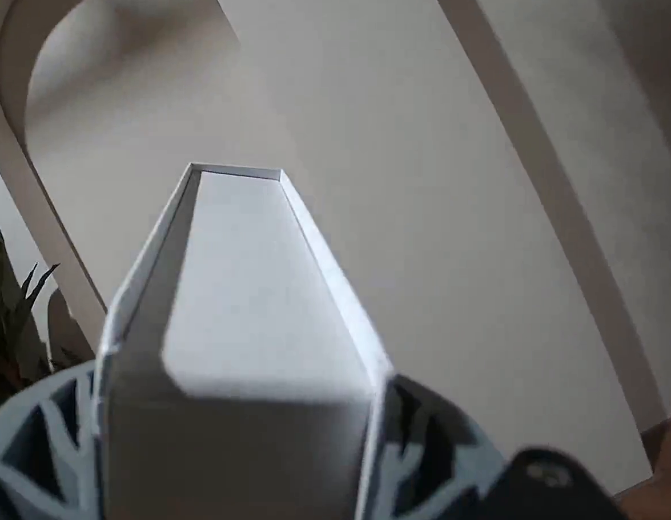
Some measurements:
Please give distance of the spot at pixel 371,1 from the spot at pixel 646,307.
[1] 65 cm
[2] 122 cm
[2] 122 cm
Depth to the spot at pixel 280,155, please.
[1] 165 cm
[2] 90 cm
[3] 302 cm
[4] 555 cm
[1] 165 cm
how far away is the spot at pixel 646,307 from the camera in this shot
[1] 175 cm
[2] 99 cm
[1] 175 cm
